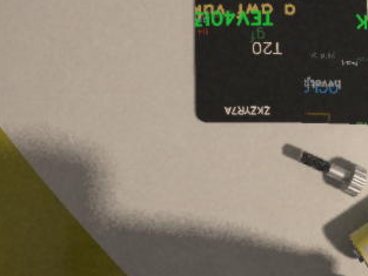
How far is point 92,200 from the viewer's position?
0.134 m

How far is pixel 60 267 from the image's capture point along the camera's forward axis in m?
0.139

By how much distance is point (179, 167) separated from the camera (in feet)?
0.421

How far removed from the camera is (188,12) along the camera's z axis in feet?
0.406

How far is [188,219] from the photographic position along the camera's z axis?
0.424 ft

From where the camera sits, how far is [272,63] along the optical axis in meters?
0.120

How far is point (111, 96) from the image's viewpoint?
130 millimetres
